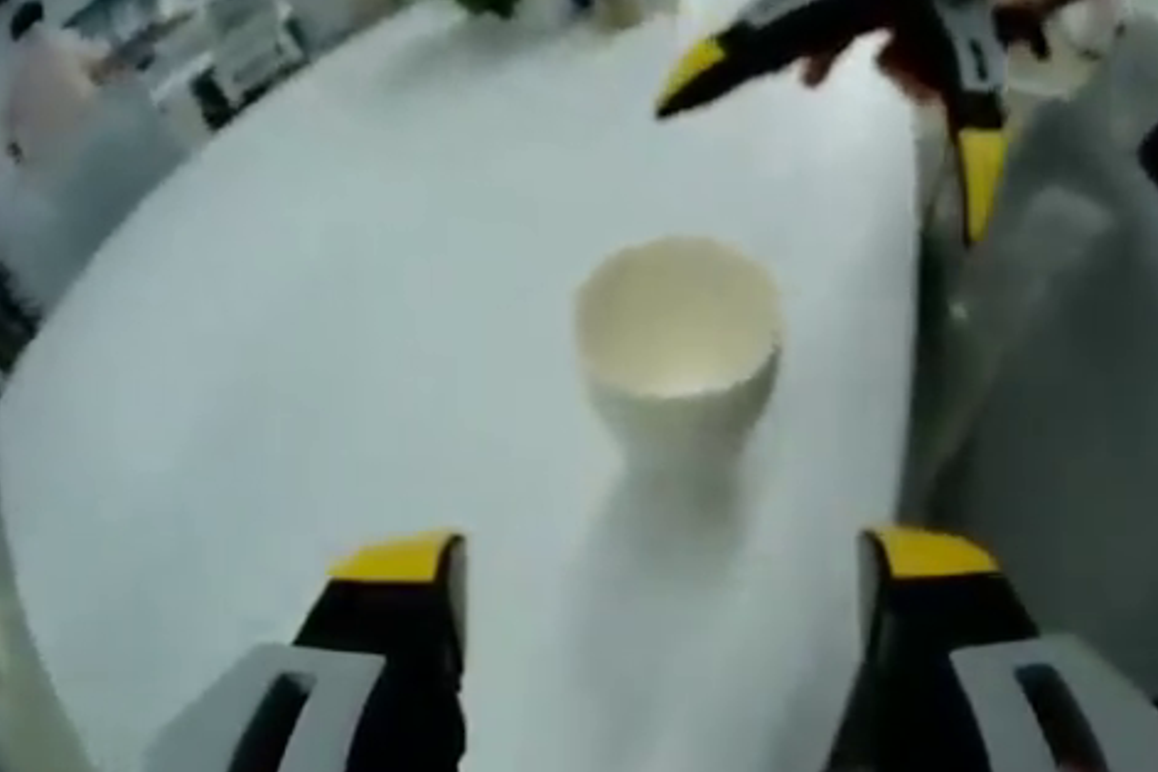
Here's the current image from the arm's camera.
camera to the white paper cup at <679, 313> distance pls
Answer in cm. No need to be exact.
18
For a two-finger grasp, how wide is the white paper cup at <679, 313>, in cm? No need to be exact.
7
